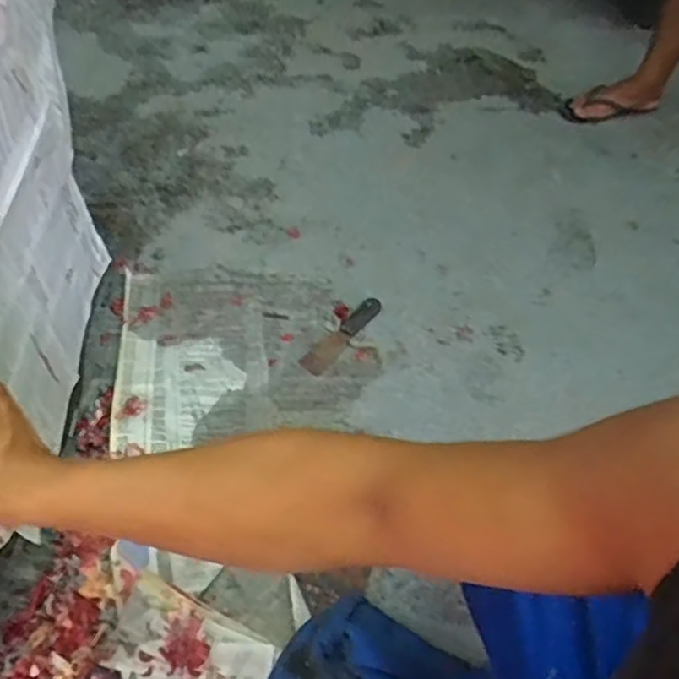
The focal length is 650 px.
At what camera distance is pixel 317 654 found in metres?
0.77

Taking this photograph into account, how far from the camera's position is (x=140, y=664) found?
0.73 meters

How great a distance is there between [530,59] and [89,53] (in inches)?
52.22

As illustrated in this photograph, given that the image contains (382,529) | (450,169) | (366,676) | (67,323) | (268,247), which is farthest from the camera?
(450,169)

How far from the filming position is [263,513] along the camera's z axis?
1.298ft

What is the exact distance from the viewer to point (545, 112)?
5.887ft

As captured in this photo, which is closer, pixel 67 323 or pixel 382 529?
pixel 382 529

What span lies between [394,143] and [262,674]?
122.6 centimetres

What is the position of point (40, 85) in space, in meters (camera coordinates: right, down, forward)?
(-0.429, -0.364, 0.927)

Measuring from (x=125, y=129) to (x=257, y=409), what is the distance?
3.048 ft

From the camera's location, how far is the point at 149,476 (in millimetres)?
399

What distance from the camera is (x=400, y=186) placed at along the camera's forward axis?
4.982 ft

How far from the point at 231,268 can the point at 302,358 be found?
0.885 ft

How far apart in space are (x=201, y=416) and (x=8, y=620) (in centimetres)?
38.1

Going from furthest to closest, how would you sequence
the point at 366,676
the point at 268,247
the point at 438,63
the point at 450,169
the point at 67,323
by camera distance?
1. the point at 438,63
2. the point at 450,169
3. the point at 268,247
4. the point at 67,323
5. the point at 366,676

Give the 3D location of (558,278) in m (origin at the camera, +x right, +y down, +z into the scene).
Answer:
(0.442, -0.123, 1.304)

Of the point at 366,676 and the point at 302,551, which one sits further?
the point at 366,676

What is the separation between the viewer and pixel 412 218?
1405 mm

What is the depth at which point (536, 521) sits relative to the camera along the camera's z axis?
0.31m

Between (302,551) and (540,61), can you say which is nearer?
(302,551)

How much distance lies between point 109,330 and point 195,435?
11.05 inches

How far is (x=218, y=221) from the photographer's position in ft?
4.50

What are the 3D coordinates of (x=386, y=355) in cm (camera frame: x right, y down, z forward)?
(8.4, 2.8, 115.6)
